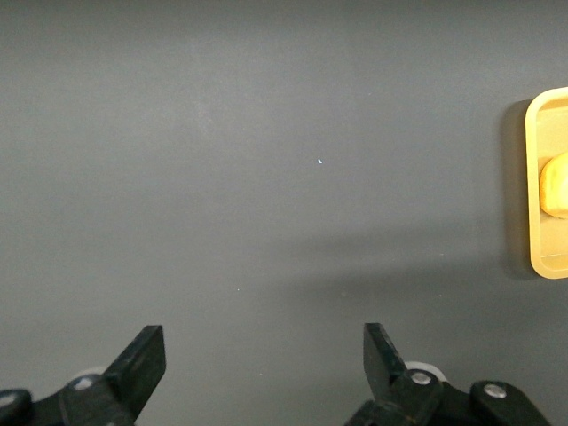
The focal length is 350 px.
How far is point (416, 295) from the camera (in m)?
0.522
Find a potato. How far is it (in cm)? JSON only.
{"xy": [555, 185], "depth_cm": 46.6}
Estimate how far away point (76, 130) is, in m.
0.485
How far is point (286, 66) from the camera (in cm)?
47.2
